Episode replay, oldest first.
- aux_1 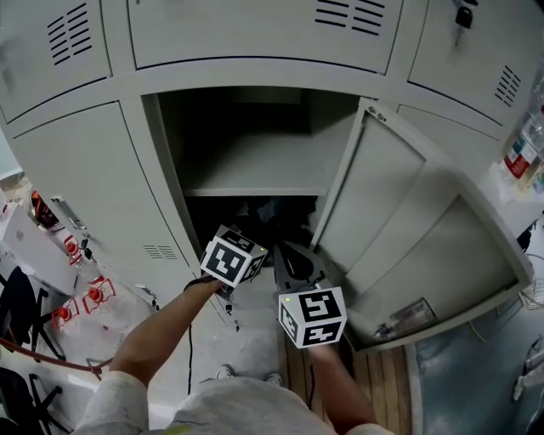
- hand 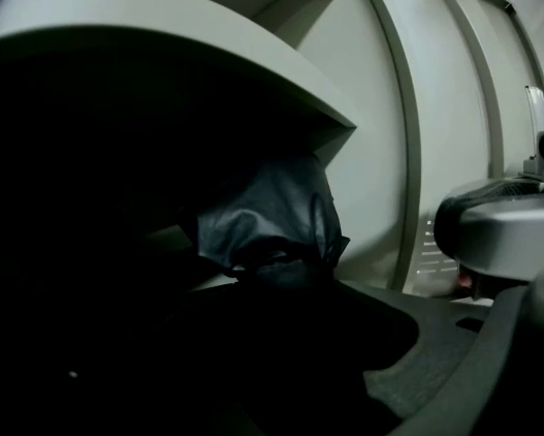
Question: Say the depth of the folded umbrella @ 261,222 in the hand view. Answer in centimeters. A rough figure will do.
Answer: roughly 8 cm

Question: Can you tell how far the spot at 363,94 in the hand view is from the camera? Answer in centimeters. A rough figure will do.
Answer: roughly 11 cm

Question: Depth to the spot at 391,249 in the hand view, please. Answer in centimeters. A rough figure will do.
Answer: roughly 13 cm

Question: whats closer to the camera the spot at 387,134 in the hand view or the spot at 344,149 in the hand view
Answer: the spot at 387,134 in the hand view

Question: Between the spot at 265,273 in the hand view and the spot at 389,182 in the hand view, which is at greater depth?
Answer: the spot at 389,182 in the hand view

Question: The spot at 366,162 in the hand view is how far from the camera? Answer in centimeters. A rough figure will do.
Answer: roughly 13 cm

